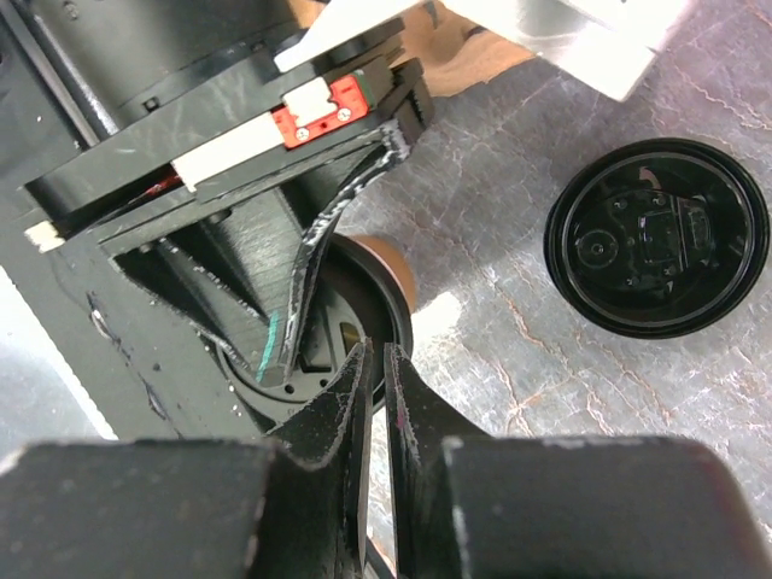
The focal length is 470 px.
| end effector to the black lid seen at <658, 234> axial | 0.08 m |
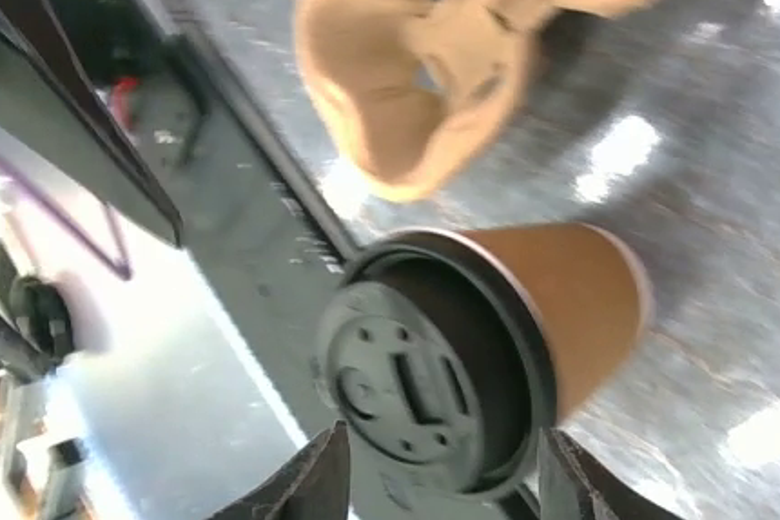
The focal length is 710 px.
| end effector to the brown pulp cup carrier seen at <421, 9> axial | 0.22 m |
